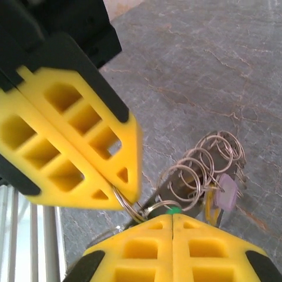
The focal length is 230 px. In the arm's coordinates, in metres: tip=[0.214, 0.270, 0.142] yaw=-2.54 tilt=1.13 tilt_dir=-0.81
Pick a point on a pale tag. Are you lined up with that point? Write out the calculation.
Pale tag: pixel (226, 190)
Spot straight below the gripper: (224, 270)
Gap right in the picture ≈ 0.020 m
Gap up in the picture ≈ 0.027 m
Picture right, in the arm's axes = (cos(yaw), sin(yaw)) = (cos(-2.54), sin(-2.54)) = (-0.824, -0.566)
Picture up, in the arm's axes = (-sin(yaw), cos(yaw)) = (0.566, -0.824)
Move = gap right × picture right + gap up × picture up = 0.020 × (-0.824, -0.566) + 0.027 × (0.566, -0.824) = (-0.001, -0.034) m
Target = tip + move = (0.214, 0.270) + (-0.001, -0.034) = (0.213, 0.236) m
Distance to move = √((-0.001)² + (-0.034)²) = 0.034 m
Lined up (within 0.02 m)? 0.034 ≥ 0.02, so no
